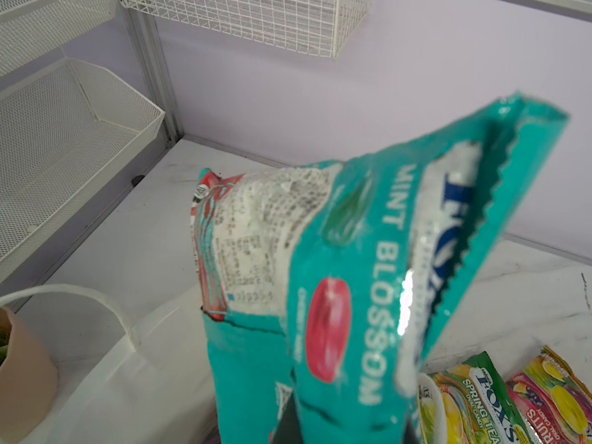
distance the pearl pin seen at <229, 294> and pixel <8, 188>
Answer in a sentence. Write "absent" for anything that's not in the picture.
absent

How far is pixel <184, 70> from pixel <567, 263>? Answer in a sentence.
The straight-line distance between pixel <184, 70> and pixel <567, 263> is 80.4cm.

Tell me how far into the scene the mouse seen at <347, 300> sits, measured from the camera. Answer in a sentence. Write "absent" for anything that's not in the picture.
absent

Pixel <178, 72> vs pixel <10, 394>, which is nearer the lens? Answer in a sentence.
Of pixel <178, 72> and pixel <10, 394>, the lower depth value goes to pixel <10, 394>.

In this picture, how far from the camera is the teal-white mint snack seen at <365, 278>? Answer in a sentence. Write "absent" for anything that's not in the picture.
Judging by eye, the teal-white mint snack seen at <365, 278> is 6.2cm from the camera.

